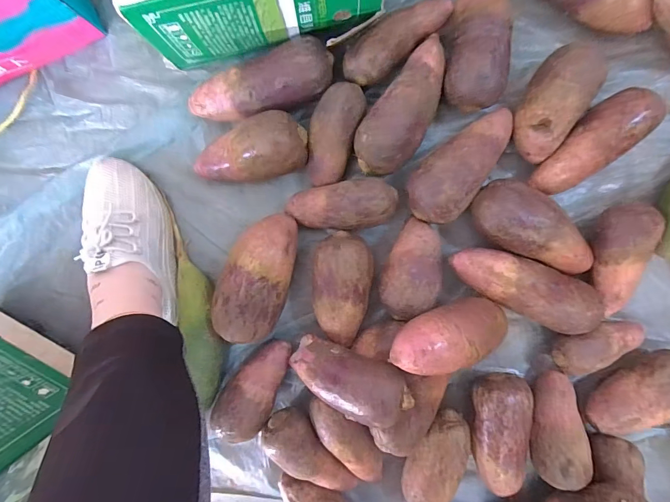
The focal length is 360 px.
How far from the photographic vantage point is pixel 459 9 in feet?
1.352

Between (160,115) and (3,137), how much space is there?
0.216 metres

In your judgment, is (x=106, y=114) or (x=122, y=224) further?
(x=106, y=114)

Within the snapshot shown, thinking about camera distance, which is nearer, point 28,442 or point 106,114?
point 28,442

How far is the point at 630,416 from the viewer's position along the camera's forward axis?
433 millimetres

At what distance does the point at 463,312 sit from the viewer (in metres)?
0.404

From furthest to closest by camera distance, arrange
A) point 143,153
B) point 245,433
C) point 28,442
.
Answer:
point 143,153 → point 245,433 → point 28,442

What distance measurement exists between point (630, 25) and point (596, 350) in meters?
0.386

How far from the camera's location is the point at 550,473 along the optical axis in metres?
0.439

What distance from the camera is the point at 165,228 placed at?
0.475 m

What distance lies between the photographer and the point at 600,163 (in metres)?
0.416

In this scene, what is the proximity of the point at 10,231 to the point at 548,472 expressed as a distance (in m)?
0.763

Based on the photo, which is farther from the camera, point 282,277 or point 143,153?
point 143,153

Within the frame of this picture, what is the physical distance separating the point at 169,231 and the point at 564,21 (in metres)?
0.570

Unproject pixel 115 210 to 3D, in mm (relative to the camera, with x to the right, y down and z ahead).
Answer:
(-263, -48, 428)

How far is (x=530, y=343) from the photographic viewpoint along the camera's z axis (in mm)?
496

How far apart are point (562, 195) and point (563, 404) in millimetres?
271

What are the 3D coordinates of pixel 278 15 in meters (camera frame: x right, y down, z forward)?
(-0.059, -0.248, 0.376)

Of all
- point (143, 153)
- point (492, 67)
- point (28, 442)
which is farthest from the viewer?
point (143, 153)

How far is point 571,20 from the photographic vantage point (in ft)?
1.451

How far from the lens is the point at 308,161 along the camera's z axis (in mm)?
451

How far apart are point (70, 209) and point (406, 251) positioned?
1.496 feet

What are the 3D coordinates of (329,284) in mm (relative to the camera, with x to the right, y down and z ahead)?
(-7, 39, 423)
